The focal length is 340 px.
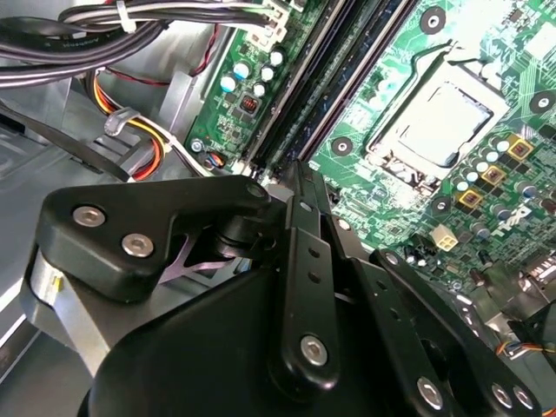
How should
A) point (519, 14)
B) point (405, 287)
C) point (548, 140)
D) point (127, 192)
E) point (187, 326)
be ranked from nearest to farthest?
point (187, 326), point (127, 192), point (405, 287), point (519, 14), point (548, 140)

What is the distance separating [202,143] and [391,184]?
117 mm

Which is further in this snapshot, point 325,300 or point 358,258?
point 358,258

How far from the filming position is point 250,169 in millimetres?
197

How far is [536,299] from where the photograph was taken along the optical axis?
21.6 cm

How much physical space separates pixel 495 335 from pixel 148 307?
0.794 ft

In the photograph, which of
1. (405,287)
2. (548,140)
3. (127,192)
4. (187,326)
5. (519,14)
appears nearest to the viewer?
(187,326)

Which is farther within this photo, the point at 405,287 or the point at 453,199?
the point at 453,199

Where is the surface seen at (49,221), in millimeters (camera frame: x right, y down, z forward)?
(-46, 3, 68)

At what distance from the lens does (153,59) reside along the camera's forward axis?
0.646 ft

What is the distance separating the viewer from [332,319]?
7.2 cm

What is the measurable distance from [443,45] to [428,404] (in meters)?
0.166

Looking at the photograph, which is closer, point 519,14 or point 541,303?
point 519,14

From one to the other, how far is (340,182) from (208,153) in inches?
3.26

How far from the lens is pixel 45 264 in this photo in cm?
7.3

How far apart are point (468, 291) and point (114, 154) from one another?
0.870 feet

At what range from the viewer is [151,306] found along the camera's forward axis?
0.074m

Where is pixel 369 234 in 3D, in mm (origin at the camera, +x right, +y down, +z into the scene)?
(62, 19, 231)

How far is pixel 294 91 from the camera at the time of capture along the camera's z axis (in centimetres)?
17.7

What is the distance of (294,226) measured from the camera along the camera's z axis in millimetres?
104

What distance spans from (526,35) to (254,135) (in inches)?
5.56

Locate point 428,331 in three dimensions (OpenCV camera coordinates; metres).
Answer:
(0.043, 0.036, 0.097)

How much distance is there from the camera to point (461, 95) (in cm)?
17.6
